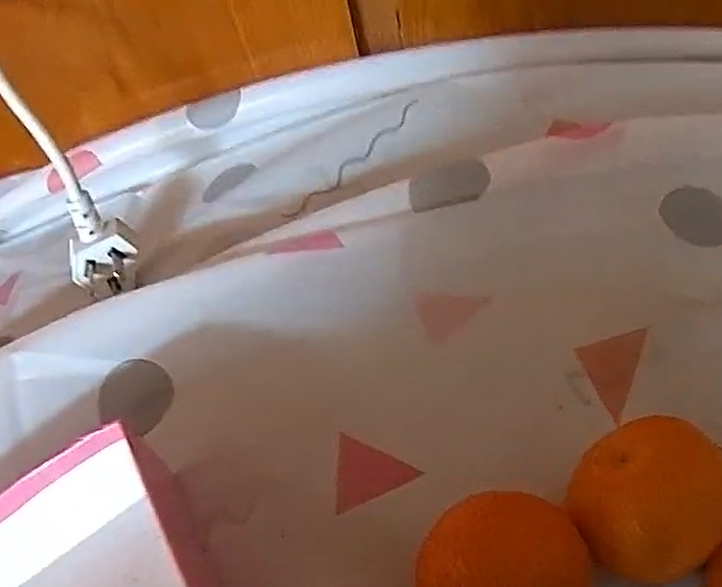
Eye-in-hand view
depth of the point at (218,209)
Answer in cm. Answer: 30.5
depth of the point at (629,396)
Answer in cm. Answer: 18.0
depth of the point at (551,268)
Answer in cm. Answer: 22.2
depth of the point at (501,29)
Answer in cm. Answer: 33.7
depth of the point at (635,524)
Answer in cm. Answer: 12.3
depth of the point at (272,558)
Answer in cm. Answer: 16.5
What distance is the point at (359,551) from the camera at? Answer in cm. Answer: 16.1
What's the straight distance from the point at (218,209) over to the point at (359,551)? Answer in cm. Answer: 19.3
